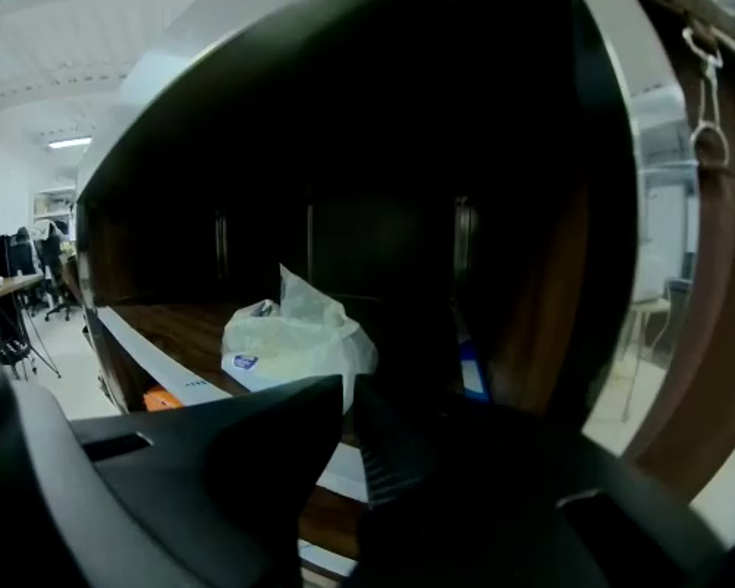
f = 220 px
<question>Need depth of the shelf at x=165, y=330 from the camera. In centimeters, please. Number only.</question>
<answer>26.2</answer>
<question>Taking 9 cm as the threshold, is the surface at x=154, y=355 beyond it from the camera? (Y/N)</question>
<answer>Y</answer>
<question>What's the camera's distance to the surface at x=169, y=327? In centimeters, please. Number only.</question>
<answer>27.3</answer>
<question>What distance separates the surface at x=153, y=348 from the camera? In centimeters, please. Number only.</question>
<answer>20.9</answer>
